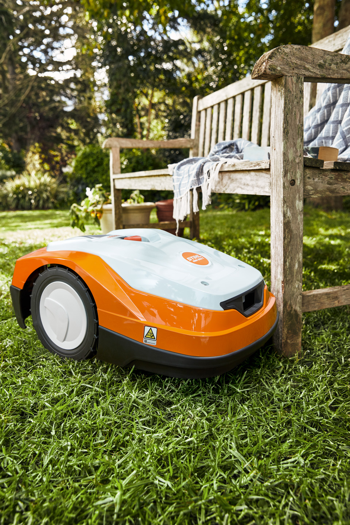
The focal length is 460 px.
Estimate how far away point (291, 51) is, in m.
1.072
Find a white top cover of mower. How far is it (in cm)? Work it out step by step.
Pixel: (169, 266)
Edge pixels: (50, 242), (256, 285)
Size in the image = sqrt((256 - 50)**2 + (285 - 242)**2) = 210 px
Physical size ~ 48.9 cm
Depth = focal length * physical size / size in the image = 460 * 48.9 / 210 = 107.1 cm
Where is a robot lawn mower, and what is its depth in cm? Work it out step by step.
Pixel: (144, 302)
Edge pixels: (12, 286), (277, 319)
Size in the image = sqrt((277 - 12)**2 + (319 - 286)**2) = 267 px
Physical size ~ 60.8 cm
Depth = focal length * physical size / size in the image = 460 * 60.8 / 267 = 104.7 cm
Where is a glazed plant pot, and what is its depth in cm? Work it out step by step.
Pixel: (127, 215)
Edge pixels: (100, 221), (154, 206)
Size in the image = sqrt((154 - 100)**2 + (221 - 206)**2) = 56 px
Physical size ~ 32.1 cm
Depth = focal length * physical size / size in the image = 460 * 32.1 / 56 = 263.7 cm
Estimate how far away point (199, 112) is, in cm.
235.6
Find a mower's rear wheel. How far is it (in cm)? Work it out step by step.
Pixel: (64, 313)
Edge pixels: (48, 268), (81, 360)
Size in the image = sqrt((81 - 48)**2 + (360 - 268)**2) = 98 px
Physical size ~ 23.7 cm
Depth = focal length * physical size / size in the image = 460 * 23.7 / 98 = 111.2 cm
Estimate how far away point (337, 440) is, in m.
0.911
